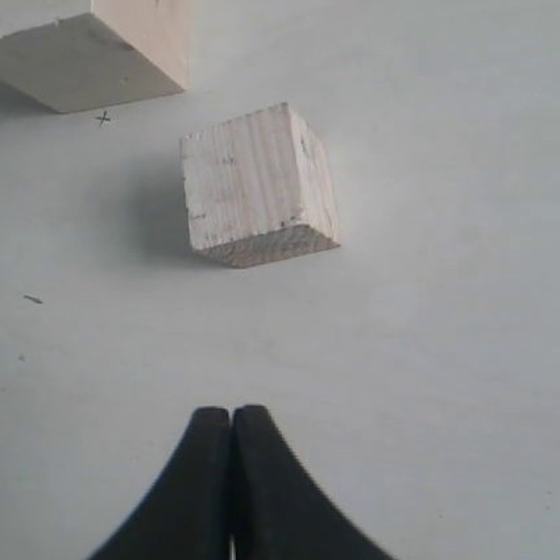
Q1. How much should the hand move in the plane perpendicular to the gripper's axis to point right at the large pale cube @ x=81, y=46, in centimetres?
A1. 6.2cm to the left and 6.8cm up in the gripper frame.

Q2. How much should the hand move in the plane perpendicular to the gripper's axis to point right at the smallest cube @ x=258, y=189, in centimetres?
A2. 1.4cm to the right and 1.6cm up in the gripper frame.

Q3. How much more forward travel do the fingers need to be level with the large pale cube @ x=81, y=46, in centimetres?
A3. Approx. 20.7cm.

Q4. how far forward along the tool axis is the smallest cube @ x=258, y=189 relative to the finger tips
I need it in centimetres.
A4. Around 15.1cm forward.

